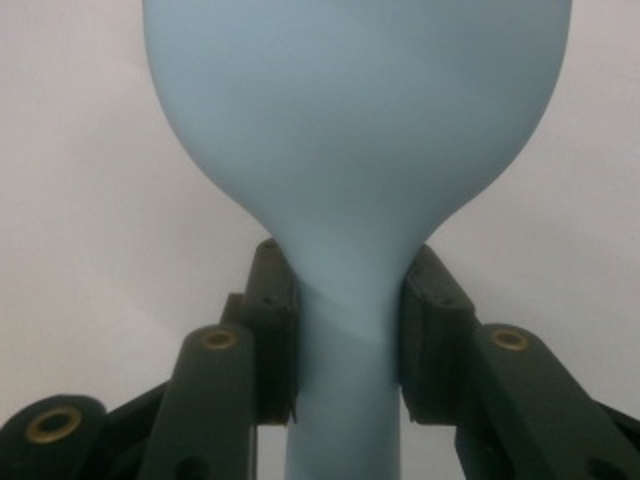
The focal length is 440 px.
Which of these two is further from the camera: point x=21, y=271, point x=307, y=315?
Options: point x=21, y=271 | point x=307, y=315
point x=21, y=271

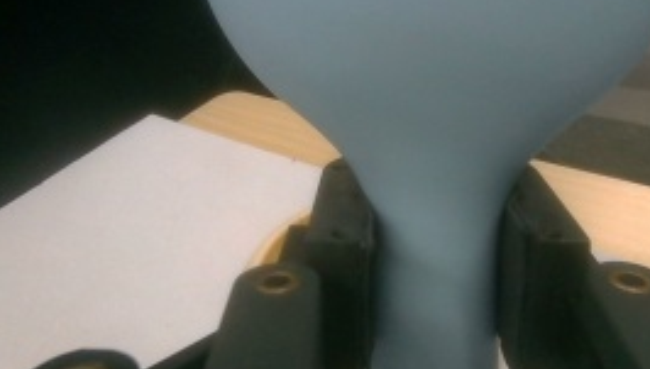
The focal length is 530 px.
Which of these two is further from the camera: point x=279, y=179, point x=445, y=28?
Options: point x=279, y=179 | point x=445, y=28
point x=279, y=179

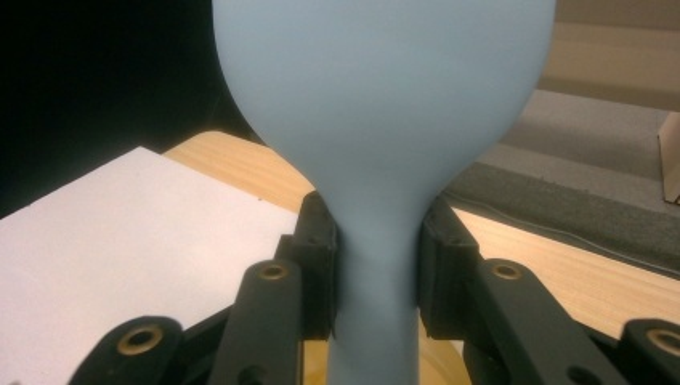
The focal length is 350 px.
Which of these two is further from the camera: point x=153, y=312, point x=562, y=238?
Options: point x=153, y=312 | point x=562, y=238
point x=562, y=238

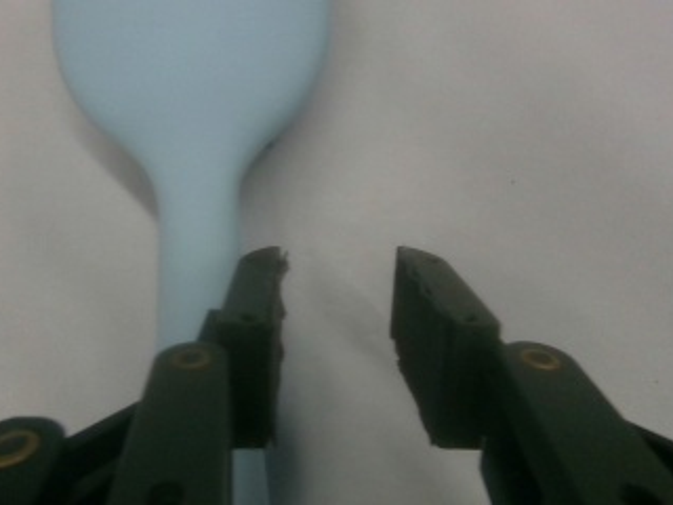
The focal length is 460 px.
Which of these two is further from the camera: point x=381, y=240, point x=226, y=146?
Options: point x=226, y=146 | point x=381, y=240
point x=381, y=240

